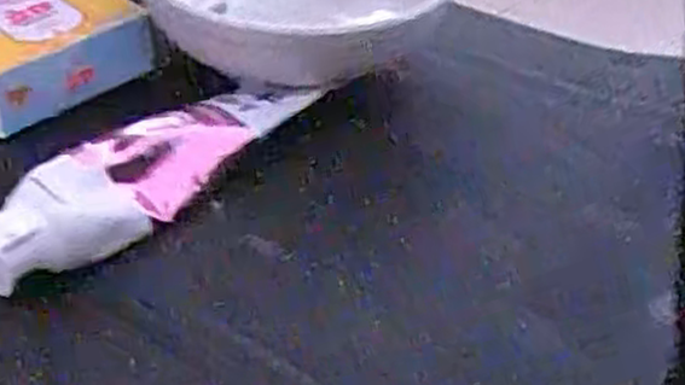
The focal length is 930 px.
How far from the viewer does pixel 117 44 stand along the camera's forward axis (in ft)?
1.51

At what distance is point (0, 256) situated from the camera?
1.166 ft

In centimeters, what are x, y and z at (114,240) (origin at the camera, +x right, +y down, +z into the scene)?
(-10.0, 2.1, 39.7)

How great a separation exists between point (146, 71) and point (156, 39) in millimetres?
18

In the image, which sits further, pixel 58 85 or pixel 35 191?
pixel 58 85

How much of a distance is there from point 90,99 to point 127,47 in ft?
0.12

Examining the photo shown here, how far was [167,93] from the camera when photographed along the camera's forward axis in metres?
0.49

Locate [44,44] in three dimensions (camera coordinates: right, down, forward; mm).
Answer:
(-149, -74, 455)

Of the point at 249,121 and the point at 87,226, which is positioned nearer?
the point at 87,226

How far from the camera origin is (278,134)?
0.45m

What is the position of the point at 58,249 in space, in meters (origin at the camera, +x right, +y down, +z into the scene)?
(-0.118, 0.023, 0.377)

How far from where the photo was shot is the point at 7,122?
47.8 cm

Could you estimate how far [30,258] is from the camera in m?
0.36

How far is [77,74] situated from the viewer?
1.520 feet

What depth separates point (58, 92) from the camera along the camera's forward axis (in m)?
0.47

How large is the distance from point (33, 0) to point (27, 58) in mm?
57

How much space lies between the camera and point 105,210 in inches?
15.65

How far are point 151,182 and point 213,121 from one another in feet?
0.16

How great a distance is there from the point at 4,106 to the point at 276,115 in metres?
0.14

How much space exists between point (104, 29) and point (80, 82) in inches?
1.22
